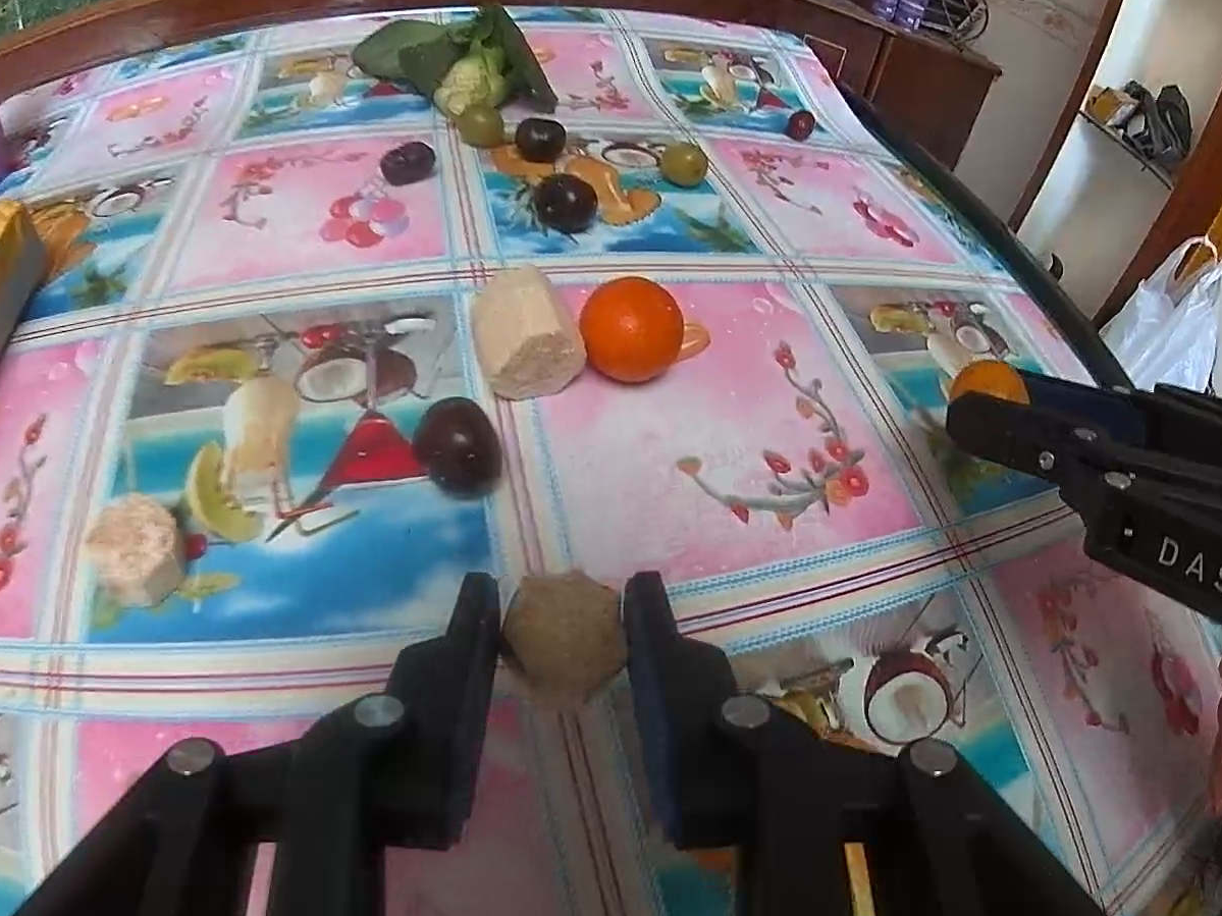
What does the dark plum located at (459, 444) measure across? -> Looks like 0.9 in.
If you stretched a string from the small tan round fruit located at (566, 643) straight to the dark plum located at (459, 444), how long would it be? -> Looks like 2.9 in.
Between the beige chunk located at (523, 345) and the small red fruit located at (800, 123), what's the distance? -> Estimated: 12.5 in.
